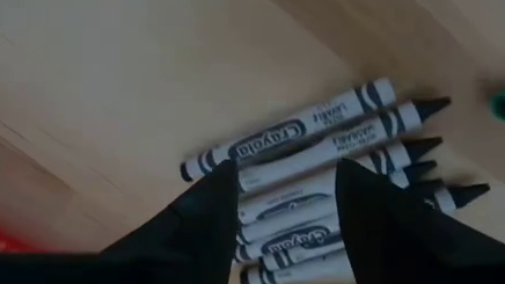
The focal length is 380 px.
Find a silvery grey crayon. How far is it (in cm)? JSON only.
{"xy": [366, 99], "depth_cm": 12.6}
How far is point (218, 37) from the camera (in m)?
0.12
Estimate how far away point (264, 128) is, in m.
0.14
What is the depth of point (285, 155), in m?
0.14
